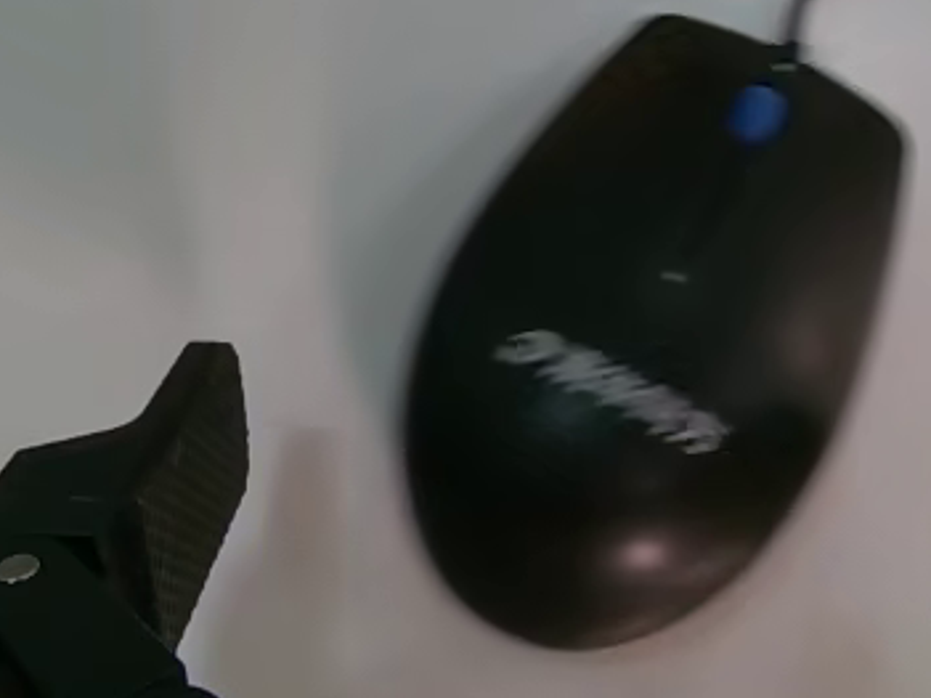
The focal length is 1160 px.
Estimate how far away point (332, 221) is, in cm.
19.9
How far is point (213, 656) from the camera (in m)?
0.168
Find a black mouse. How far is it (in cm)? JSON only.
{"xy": [651, 311], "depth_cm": 16.3}
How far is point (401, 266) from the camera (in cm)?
19.7
